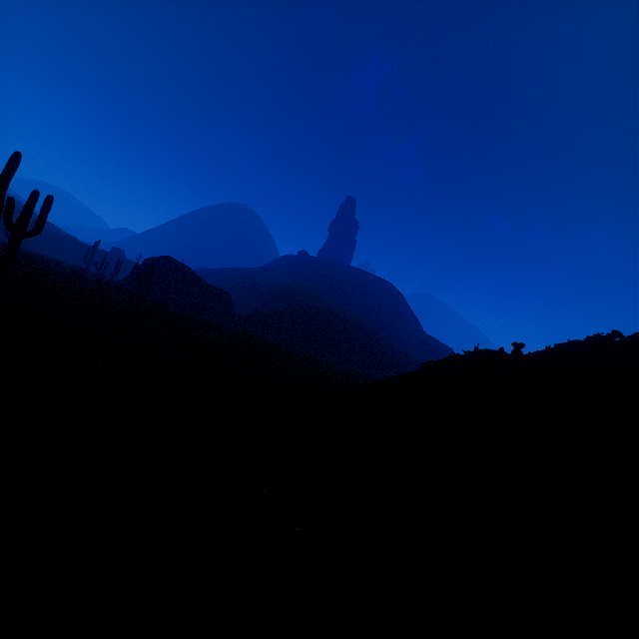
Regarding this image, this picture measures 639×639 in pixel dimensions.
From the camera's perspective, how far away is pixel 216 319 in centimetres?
3306

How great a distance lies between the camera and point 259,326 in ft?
112

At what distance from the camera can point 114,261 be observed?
220 ft

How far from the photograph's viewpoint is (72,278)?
68.3ft

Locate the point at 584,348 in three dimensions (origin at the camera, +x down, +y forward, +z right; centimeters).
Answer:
(107, 1158, 961)

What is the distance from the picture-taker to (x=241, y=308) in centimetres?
5534

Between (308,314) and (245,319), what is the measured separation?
30.9 feet

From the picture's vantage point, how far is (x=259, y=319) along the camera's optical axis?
35.8 meters

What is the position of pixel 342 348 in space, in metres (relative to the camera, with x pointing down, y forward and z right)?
(3.43, 37.22, 2.73)

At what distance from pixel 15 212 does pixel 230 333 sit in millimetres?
75123

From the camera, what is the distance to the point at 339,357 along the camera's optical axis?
34719mm

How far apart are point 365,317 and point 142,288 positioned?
4519 cm

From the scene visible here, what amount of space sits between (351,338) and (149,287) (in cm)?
2476

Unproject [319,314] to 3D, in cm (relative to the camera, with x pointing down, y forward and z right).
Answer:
(-73, 4259, -7)

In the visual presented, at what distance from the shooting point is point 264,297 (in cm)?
5550

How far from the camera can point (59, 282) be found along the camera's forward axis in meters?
15.3
